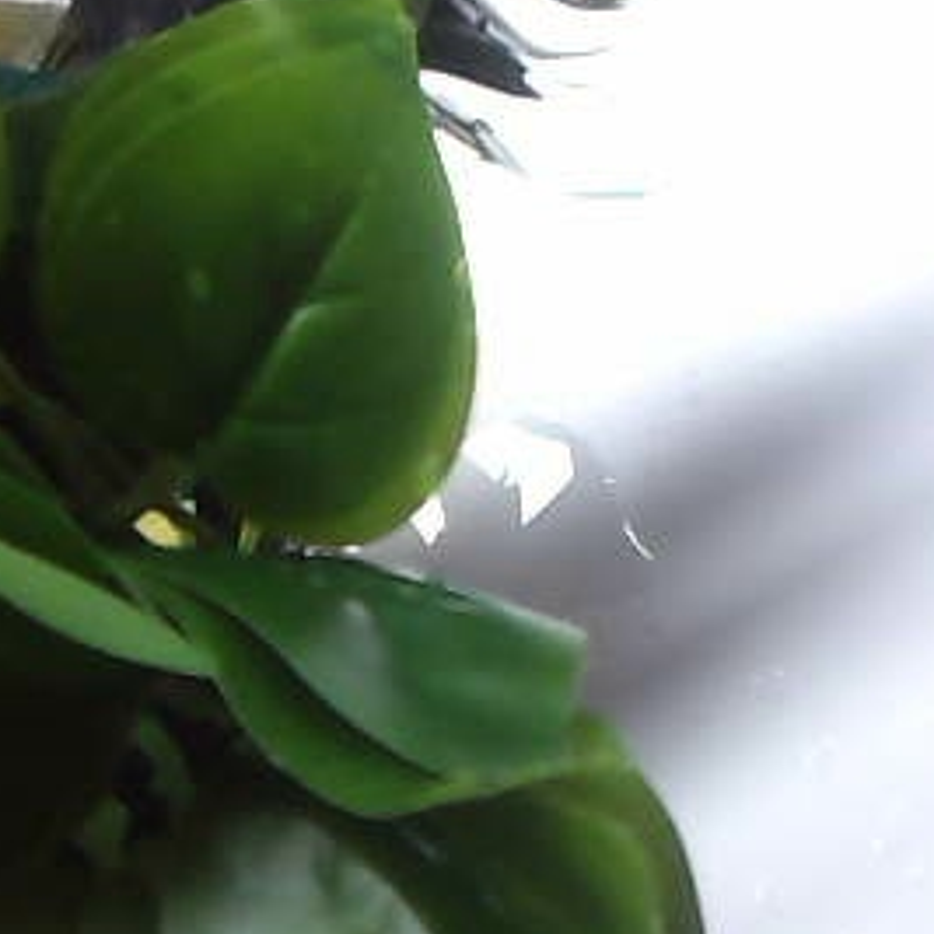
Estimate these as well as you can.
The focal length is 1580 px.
The span of the glossy leaves from edge to edge is 4.2cm.
The estimated depth of the glossy leaves from the camera is 15.0cm.
